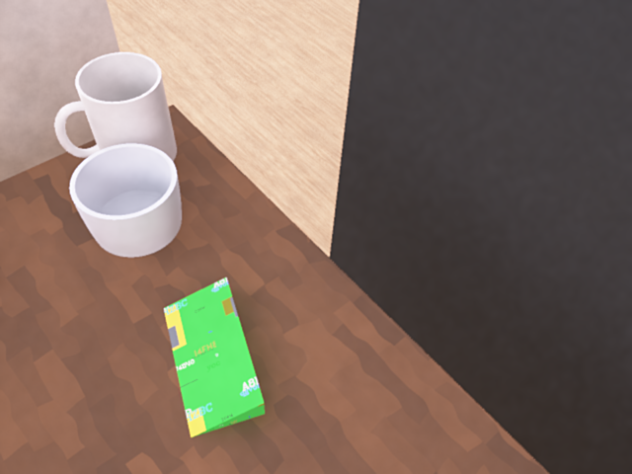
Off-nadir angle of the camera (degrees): 37
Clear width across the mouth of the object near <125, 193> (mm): 95
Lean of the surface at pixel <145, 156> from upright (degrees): 1
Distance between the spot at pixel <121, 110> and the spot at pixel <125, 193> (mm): 102
